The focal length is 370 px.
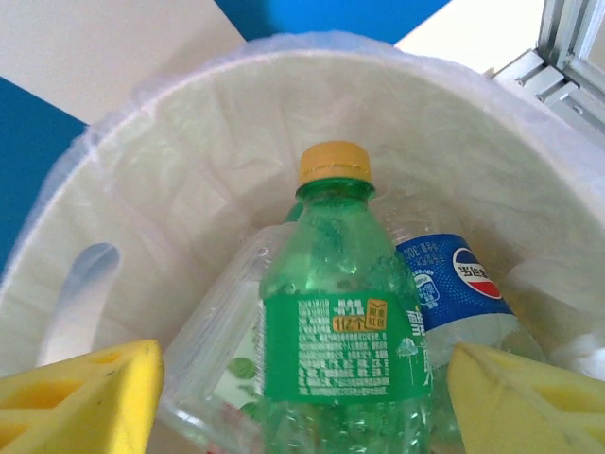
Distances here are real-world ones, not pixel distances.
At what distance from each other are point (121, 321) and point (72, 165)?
10.8cm

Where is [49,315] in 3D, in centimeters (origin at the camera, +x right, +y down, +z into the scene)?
(-14.1, 5.0, 20.7)

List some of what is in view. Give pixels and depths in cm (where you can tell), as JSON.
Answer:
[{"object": "green bottle", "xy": [345, 312], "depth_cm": 11.3}, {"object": "clear bottle", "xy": [213, 377]}, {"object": "bin", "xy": [189, 199], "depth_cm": 25.1}]

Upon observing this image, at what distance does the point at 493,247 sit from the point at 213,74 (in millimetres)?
144

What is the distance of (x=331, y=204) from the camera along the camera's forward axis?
136 mm

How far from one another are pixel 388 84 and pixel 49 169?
264mm

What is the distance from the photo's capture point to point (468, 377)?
3.31 inches

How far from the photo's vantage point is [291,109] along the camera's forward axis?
0.599 ft

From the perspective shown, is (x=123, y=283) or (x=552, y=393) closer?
(x=552, y=393)

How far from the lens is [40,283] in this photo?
0.201 meters

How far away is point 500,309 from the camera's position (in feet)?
0.477

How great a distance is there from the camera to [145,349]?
8.5 cm

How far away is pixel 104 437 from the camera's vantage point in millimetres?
69

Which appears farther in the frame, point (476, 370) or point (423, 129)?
point (423, 129)

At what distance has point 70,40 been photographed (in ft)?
0.700

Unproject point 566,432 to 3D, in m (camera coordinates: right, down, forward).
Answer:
(0.040, 0.031, 0.056)

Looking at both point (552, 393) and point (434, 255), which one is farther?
point (434, 255)

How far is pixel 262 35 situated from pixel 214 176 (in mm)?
110
